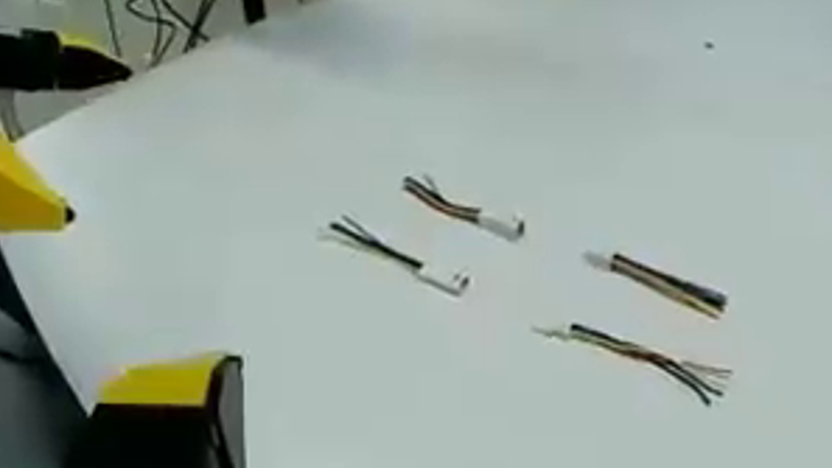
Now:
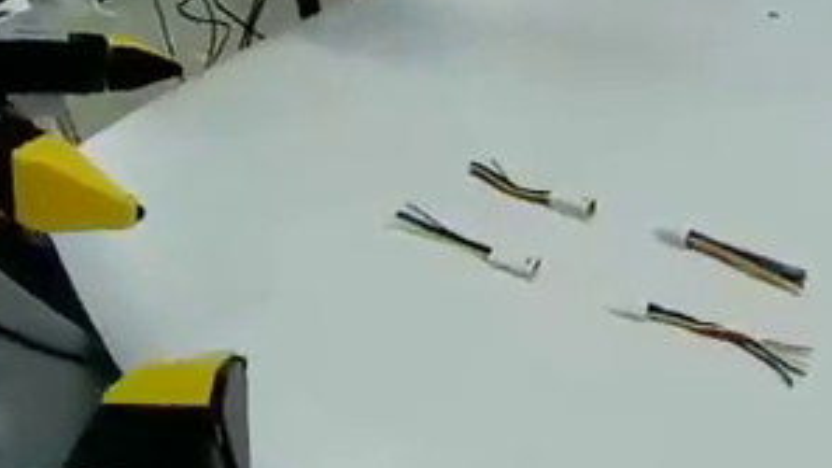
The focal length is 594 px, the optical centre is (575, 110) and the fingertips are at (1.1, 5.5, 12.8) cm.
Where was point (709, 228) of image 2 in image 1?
[634, 252]
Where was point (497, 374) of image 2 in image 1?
[424, 386]
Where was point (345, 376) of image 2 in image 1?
[279, 383]
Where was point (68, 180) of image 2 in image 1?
[2, 178]
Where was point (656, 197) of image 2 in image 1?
[584, 220]
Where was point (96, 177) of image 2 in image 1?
[29, 177]
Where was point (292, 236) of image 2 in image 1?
[229, 243]
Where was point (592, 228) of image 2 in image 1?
[520, 247]
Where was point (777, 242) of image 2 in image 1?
[700, 267]
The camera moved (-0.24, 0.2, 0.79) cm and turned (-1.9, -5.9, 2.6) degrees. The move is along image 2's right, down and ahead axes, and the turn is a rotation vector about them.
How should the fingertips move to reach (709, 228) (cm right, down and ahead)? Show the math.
Match in image 1: (634, 252)
Lens distortion: small
With the camera's turn undone = (634, 252) rotated by (1.9, 5.9, -2.6) degrees = (702, 229)
Parallax in x = 702 − 709 = -7 px, too small to triangulate
Depth by eye ≈ 31.3 cm
Right of the camera ≈ 7.3 cm
Down from the camera ≈ 6.4 cm
Offset = (right, down, depth) − fingertips = (7.3, 6.4, 31.3) − (1.1, 5.5, 12.8) = (6.2, 0.9, 18.5) cm
Between the fingers? no
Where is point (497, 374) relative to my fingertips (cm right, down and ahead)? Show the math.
Match in image 1: (424, 386)
Lens distortion: too large to triangulate
Depth by eye ≈ 23.9 cm
Right of the camera ≈ -3.4 cm
Down from the camera ≈ 11.5 cm
Offset = (right, down, depth) − fingertips = (-3.4, 11.5, 23.9) − (1.1, 5.5, 12.8) = (-4.5, 6.0, 11.1) cm
Between the fingers? no
